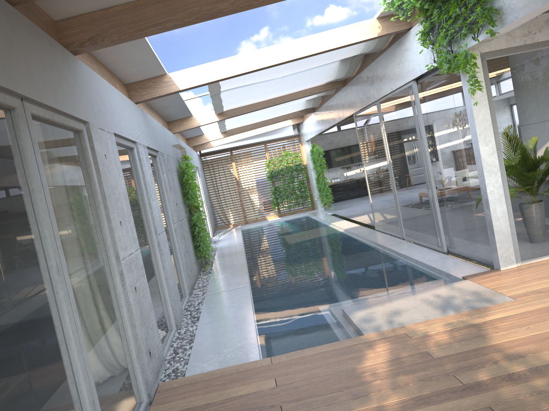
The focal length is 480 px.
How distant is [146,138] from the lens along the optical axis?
6764mm

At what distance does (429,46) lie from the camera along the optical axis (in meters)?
6.26

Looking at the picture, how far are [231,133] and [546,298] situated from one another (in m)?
11.7

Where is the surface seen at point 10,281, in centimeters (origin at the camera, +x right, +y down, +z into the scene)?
(-129, 37, 233)

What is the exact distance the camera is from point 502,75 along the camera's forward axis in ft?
19.0

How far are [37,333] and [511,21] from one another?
4865mm

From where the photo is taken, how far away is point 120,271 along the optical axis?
411 centimetres

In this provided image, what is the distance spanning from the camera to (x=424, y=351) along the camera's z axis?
4031 mm

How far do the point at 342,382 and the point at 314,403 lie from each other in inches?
13.6

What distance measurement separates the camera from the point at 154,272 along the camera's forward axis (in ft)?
18.9

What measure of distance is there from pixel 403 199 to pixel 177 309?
4.67 m

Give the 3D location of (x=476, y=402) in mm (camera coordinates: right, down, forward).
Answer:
(1319, 1288, 3107)

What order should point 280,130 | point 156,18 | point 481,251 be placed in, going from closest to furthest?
point 156,18
point 481,251
point 280,130

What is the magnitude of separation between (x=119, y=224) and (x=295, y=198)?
588 inches

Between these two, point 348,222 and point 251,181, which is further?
point 251,181

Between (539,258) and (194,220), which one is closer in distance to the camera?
(539,258)

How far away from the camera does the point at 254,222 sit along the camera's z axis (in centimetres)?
1917

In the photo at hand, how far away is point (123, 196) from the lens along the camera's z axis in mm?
4674

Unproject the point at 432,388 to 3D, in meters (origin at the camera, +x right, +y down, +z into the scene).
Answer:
(1.13, 1.31, 3.40)

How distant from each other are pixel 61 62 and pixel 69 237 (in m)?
1.39

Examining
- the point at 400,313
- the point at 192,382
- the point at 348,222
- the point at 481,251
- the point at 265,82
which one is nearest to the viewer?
the point at 192,382

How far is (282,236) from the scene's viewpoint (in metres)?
13.7

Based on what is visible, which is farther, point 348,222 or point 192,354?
point 348,222
